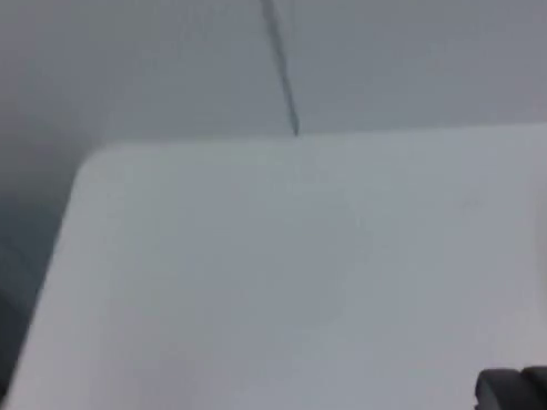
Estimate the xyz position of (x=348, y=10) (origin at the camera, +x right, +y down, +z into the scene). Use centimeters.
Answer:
(5.5, -14.3, 51.1)

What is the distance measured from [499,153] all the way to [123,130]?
340 millimetres

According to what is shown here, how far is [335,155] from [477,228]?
14.4 cm

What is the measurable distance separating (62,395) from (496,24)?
0.433 meters

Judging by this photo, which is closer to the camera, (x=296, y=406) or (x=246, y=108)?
(x=296, y=406)

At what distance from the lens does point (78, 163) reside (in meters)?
0.693

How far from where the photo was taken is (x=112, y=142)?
65.9cm

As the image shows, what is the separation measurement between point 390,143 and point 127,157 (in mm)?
254

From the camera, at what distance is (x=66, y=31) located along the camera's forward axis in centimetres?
53.9

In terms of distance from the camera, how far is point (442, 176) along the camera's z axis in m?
0.596

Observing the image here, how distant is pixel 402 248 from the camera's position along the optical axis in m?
0.558

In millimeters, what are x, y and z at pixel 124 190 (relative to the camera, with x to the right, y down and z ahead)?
(-141, -14, 645)

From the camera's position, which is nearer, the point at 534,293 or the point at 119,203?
the point at 534,293

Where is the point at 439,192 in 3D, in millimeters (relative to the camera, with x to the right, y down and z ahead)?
(142, -11, 587)

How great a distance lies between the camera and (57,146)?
66.9cm

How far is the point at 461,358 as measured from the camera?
1.623 feet

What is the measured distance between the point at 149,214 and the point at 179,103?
0.104 meters

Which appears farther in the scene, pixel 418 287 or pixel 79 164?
pixel 79 164

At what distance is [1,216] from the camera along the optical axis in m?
0.793

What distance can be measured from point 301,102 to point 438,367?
9.84 inches

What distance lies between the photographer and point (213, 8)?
20.18 inches
